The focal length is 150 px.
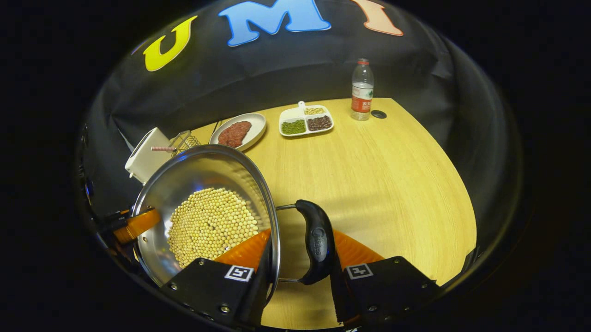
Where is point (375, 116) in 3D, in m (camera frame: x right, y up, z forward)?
(0.256, 0.196, 0.402)

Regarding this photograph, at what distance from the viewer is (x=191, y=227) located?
17.8cm

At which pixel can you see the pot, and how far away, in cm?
[208,216], 18.8 cm

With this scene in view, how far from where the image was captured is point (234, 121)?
0.505m

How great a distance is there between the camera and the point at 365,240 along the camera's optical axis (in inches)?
7.99

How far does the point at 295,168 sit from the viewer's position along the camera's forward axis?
339 mm

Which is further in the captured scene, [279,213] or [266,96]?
[266,96]

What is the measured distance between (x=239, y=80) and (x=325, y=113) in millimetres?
343

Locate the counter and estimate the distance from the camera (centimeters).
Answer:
[369, 184], 26.8 centimeters

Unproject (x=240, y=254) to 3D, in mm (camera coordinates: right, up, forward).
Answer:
(-40, -69, 84)

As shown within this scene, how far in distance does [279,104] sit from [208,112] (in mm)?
314

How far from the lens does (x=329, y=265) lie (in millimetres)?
83

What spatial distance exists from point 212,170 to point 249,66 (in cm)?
44.3

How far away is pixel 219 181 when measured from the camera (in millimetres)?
214

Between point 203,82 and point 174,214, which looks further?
point 203,82

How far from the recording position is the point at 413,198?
0.220m

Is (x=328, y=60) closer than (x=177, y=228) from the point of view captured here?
No

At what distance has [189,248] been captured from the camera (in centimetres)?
15.2

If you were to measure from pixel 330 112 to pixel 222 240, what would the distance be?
490 millimetres
